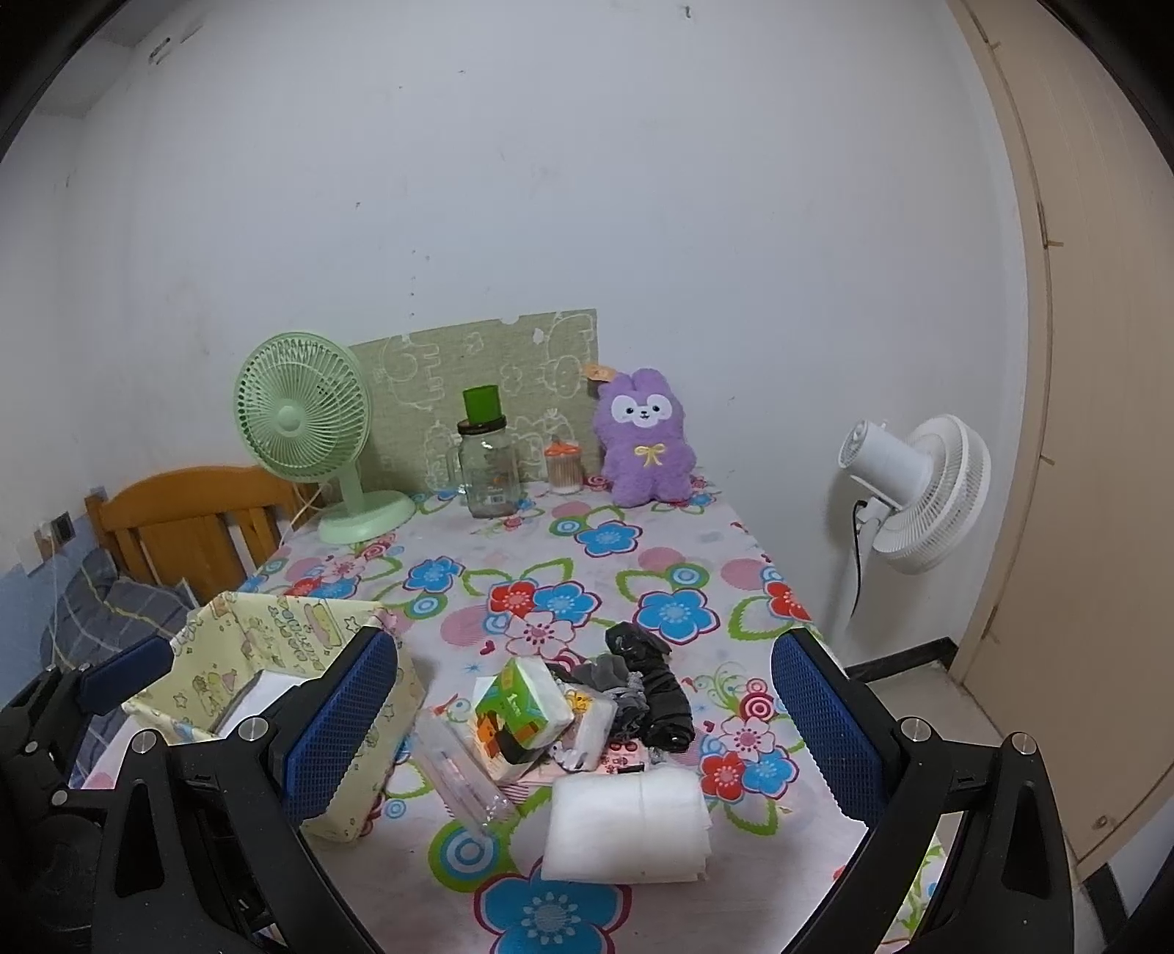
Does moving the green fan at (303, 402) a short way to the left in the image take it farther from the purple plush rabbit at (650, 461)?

yes

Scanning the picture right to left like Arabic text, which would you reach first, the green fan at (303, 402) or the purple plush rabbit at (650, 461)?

the purple plush rabbit

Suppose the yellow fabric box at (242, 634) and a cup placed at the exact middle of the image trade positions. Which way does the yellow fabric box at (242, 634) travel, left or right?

right

